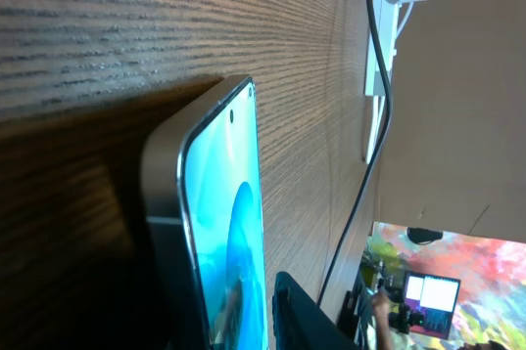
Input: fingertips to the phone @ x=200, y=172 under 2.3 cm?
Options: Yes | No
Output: No
